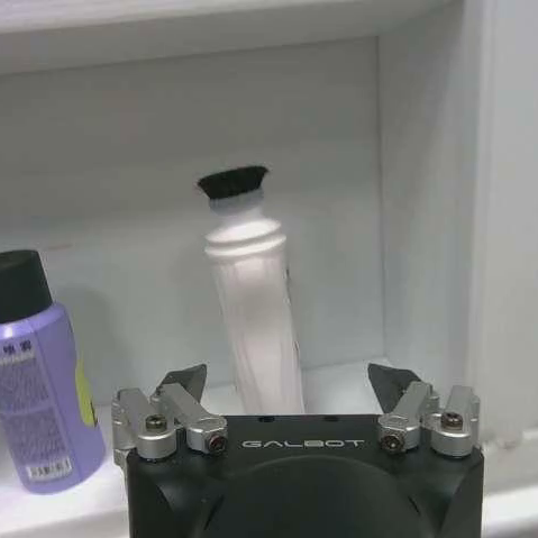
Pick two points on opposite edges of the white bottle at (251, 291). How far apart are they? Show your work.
Real size ≈ 3.3 cm
Opposite edges: (220, 295), (288, 287)
Size in pixels = √((288 − 220)² + (295 − 287)²) = 68 px
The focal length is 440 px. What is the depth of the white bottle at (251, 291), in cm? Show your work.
Depth = focal length × real size / size in pixels = 440 × 3.3 / 68 = 21.4 cm
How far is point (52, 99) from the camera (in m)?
0.23
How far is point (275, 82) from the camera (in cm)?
24.9
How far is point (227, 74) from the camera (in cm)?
24.4
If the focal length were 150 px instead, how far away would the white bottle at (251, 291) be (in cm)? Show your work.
Depth = focal length × real size / size in pixels = 150 × 3.3 / 68 = 7.3 cm
